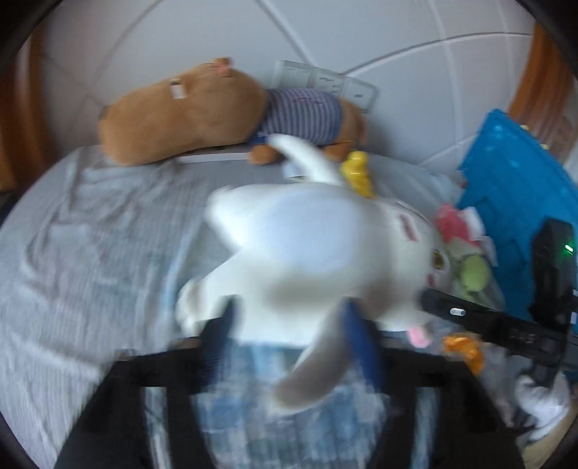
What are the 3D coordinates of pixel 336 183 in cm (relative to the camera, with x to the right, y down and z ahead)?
(3.8, -4.8, 16.9)

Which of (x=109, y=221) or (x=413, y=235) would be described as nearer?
(x=413, y=235)

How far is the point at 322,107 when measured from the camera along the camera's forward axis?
13.28 inches

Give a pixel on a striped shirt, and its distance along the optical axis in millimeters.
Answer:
[305, 117], 336 millimeters

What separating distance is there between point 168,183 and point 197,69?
0.608 feet

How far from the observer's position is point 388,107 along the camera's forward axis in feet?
1.570

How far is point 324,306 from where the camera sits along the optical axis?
127 mm

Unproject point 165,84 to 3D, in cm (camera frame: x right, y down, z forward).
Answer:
(-18.2, -23.6, 22.9)

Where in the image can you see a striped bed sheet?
[90,234]

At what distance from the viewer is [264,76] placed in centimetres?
38.4

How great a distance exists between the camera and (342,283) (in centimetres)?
12.9

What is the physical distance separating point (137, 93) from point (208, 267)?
294mm

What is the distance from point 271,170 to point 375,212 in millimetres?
250

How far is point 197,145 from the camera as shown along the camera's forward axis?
303 mm

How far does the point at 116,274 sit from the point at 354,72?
600 mm

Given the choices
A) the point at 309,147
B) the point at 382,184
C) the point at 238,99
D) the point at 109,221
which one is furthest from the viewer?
the point at 382,184

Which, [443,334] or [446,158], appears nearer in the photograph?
[443,334]

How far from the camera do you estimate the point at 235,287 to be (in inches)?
5.57

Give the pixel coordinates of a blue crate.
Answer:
(513, 187)

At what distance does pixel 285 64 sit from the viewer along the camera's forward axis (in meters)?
0.365
